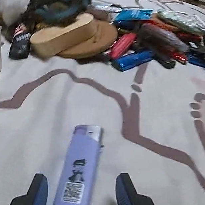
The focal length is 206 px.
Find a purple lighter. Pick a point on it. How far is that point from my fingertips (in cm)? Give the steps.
Where the fingertips would meet: at (79, 181), depth: about 13.1 cm
Purple lighter: at (77, 173), depth: about 12.7 cm
Forward = object depth - fingertip depth = 12.7 - 13.1 = -0.4 cm
Right of the fingertips: about -0.1 cm
Down from the fingertips: about -0.6 cm
Total distance = sqrt(forward^2 + right^2 + down^2) = sqrt((-0.4)^2 + (-0.1)^2 + (-0.6)^2) = 0.7 cm
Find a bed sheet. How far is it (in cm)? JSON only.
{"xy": [198, 165], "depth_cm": 15.9}
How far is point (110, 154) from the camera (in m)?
0.157
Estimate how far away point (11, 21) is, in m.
0.266
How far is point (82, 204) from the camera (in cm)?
11.3
